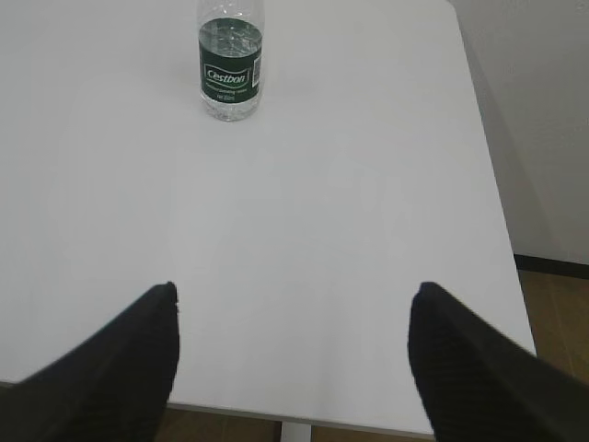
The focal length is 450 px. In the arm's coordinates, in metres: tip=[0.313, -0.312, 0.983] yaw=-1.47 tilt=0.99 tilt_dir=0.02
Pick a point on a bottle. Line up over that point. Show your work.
Bottle: pixel (230, 23)
Going straight down, the gripper lands at: (245, 416)
Offset right in the image: about -0.030 m
Offset up in the image: about 0.298 m
Image right, in the arm's axes = (cos(yaw), sin(yaw)) = (cos(-1.47), sin(-1.47)) = (0.101, -0.995)
Image up, in the arm's axes = (-sin(yaw), cos(yaw)) = (0.995, 0.101)
Move = offset right * image right + offset up * image up = -0.030 * (0.101, -0.995) + 0.298 * (0.995, 0.101) = (0.293, 0.060) m
New position = tip + move = (0.313, -0.312) + (0.293, 0.060) = (0.606, -0.252) m
Distance to move = sqrt(0.293^2 + 0.060^2) = 0.299 m
Lined up before the move (within 0.02 m)? 0.299 >= 0.02, so no
